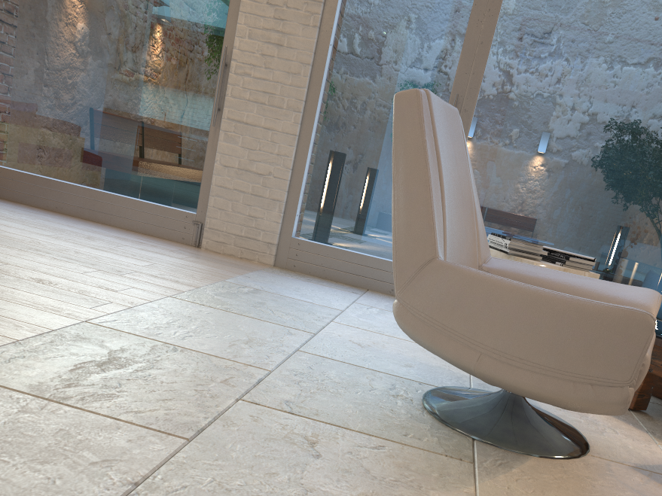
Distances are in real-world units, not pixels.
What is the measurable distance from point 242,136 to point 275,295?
4.80 feet

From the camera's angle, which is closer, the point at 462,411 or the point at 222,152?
the point at 462,411

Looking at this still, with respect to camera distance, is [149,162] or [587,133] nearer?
[587,133]

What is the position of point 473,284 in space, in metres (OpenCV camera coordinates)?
(0.40, 0.10, 1.83)

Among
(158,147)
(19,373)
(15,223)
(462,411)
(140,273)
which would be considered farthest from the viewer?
(158,147)

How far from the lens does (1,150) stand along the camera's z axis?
5.10 metres

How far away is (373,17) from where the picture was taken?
4.53 meters

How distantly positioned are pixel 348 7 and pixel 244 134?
1042 mm

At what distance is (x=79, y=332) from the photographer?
2191 mm

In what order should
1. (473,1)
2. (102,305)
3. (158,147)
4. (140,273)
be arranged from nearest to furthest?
(102,305) → (140,273) → (473,1) → (158,147)

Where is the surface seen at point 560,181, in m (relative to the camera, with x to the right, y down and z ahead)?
(1.48, -0.42, 4.35)

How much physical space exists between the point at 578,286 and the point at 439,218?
72 cm

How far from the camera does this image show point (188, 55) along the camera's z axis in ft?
15.7

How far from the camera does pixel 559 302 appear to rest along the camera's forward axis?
1663mm

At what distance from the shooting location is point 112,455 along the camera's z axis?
4.48 ft

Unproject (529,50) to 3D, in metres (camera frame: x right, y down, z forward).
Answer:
(1.24, -1.21, 4.36)

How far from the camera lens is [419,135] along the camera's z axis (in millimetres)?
2085

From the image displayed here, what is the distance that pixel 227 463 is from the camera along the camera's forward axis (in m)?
1.44

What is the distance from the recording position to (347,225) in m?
4.63

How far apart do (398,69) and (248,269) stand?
1616 millimetres

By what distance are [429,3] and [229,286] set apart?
2.26 meters

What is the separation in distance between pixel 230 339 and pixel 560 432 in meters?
1.24

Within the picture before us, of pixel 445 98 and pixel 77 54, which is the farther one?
pixel 77 54
